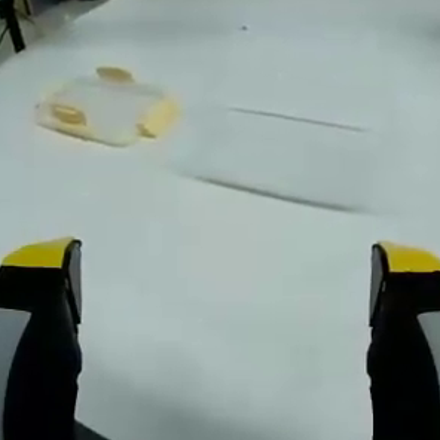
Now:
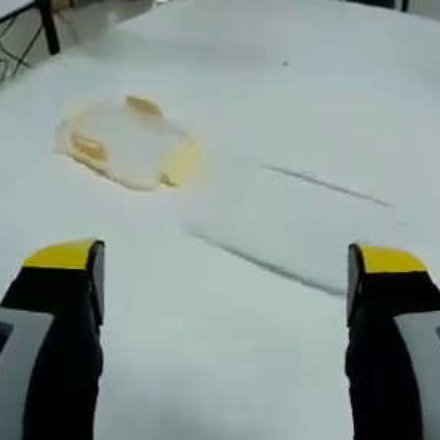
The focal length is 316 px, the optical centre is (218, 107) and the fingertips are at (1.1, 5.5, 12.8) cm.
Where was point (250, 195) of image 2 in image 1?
[226, 135]
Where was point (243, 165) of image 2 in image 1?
[216, 112]
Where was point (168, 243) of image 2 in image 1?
[154, 184]
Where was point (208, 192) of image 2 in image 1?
[187, 137]
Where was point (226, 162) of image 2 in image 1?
[200, 111]
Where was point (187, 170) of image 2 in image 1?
[165, 121]
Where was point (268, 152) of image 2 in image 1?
[238, 99]
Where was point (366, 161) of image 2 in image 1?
[332, 98]
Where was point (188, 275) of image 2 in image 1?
[178, 210]
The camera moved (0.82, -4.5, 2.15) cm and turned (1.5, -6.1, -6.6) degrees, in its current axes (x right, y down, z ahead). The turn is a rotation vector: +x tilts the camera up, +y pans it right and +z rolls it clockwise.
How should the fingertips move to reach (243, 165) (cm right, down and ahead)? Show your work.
In image 1: (216, 112)
Lens distortion: small
Corrected for the turn = (216, 112) rotated by (-1.5, 6.1, 6.6) degrees = (249, 122)
Parallax in y = 122 − 165 = -43 px
Pixels from centre = 122 − 107 = 15 px
Depth = (focal length × move down − pixels from centre × move ahead) ÷ parallax = (316 × (-4.5) − 15 × 2.15) ÷ (-43) = (-1422 − 32.25) ÷ (-43) = -1454.25 ÷ (-43) = 33.8 cm
Right of the camera = (x − centre x) × depth ÷ focal length = (243 − 218) × 33.8 ÷ 316 = 2.7 cm
Down from the camera = (y − centre y) × depth ÷ focal length = (165 − 107) × 33.8 ÷ 316 = 6.2 cm
Offset = (right, down, depth) − fingertips = (2.7, 6.2, 33.8) − (1.1, 5.5, 12.8) = (1.6, 0.7, 21.0) cm
Would closing now pinch that exact spot? no
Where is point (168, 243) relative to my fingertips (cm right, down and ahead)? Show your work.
In image 1: (154, 184)
Lens distortion: too large to triangulate
Depth ≈ 25.0 cm
Right of the camera ≈ -4.3 cm
Down from the camera ≈ 11.6 cm
Offset = (right, down, depth) − fingertips = (-4.3, 11.6, 25.0) − (1.1, 5.5, 12.8) = (-5.4, 6.1, 12.2) cm
Would closing now pinch that exact spot? no
